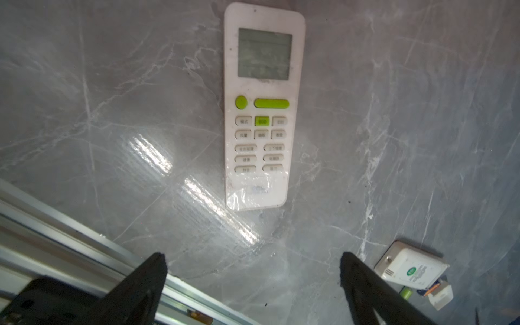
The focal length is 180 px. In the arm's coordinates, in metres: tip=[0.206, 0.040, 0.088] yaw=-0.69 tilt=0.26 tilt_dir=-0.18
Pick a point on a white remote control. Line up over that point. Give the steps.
White remote control: at (264, 33)
Spot straight below the gripper: (234, 197)
Gap right in the picture ≈ 0.023 m
Gap up in the picture ≈ 0.112 m
Picture right, in the arm's axes = (cos(yaw), sin(yaw)) = (cos(-0.69), sin(-0.69)) = (0.771, -0.637)
Picture up, in the arm's axes = (-sin(yaw), cos(yaw)) = (0.637, 0.771)
Move = gap right · picture right + gap up · picture up = 0.023 · (0.771, -0.637) + 0.112 · (0.637, 0.771) = (0.089, 0.072) m
New position = tip + move = (0.206, 0.040) + (0.089, 0.072) = (0.295, 0.112) m
Distance to move = √(0.089² + 0.072²) = 0.114 m
Lined up before the move (within 0.02 m)? 0.114 ≥ 0.02, so no
